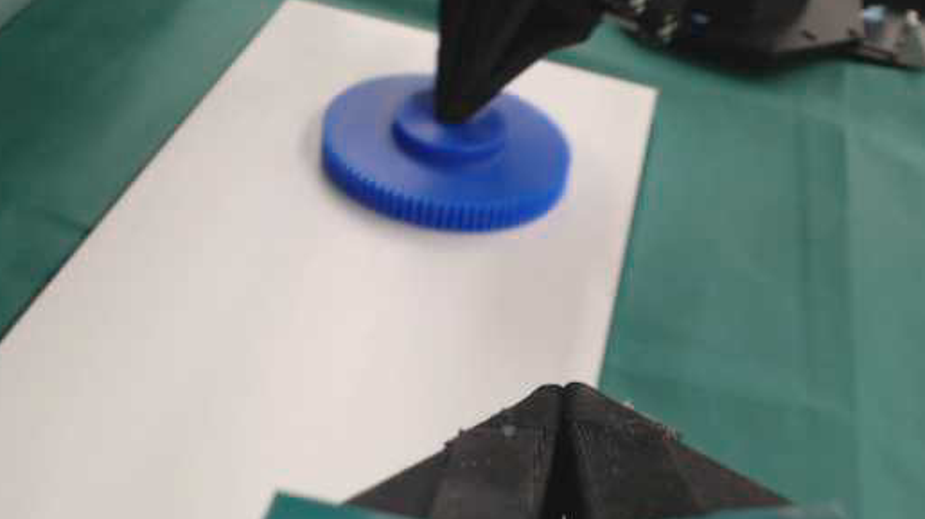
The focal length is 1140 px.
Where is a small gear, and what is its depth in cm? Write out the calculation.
Location: (489, 171)
Edges: (324, 130), (565, 180)
Span in pixels = sqrt((565 - 324)**2 + (180 - 130)**2) = 246 px
True span ~ 11.5 cm
Distance from the camera = focal length * true span / span in pixels = 1140 * 11.5 / 246 = 53.3 cm
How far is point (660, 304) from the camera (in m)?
0.51
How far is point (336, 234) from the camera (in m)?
0.50
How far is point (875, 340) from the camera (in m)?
0.52
